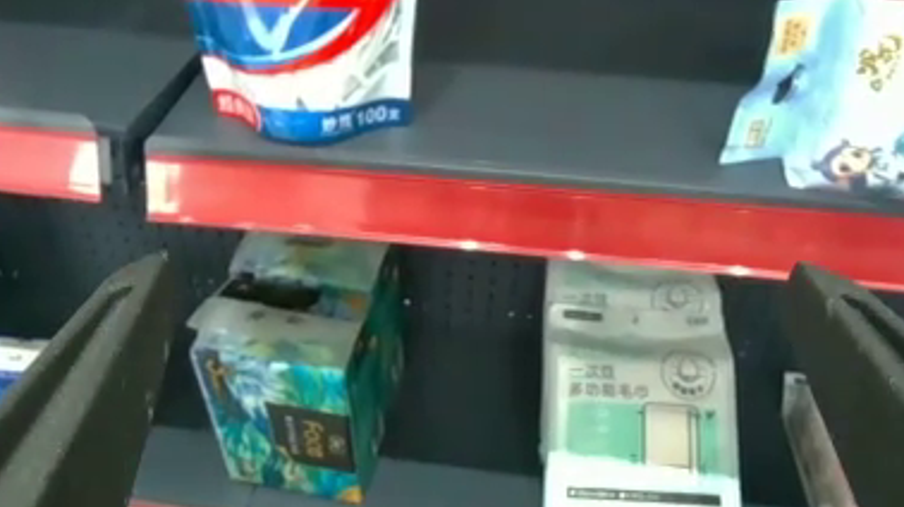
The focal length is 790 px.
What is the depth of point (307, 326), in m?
0.615
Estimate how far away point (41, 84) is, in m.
0.481
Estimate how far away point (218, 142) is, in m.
0.451
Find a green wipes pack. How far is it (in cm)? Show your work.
Position in the image: (637, 438)
Endpoints: (544, 413), (735, 413)
Span in the image = 735 - 544 = 191 px
Real span: about 16.9 cm
Distance = focal length * real span / span in the image = 790 * 16.9 / 191 = 69.9 cm
